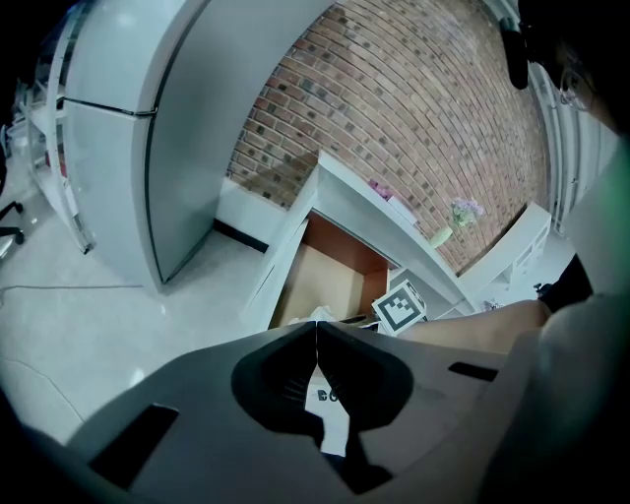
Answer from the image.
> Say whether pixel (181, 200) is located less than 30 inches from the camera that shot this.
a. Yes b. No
a
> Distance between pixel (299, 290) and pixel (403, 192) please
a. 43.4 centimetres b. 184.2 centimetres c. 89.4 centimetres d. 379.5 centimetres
c
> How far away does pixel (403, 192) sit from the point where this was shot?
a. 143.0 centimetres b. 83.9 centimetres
b
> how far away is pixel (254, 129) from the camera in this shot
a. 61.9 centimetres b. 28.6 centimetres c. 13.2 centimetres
a
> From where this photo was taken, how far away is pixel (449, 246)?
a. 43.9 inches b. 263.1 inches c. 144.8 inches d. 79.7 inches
a
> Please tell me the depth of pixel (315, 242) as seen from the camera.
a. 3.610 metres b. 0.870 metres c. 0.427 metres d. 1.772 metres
c
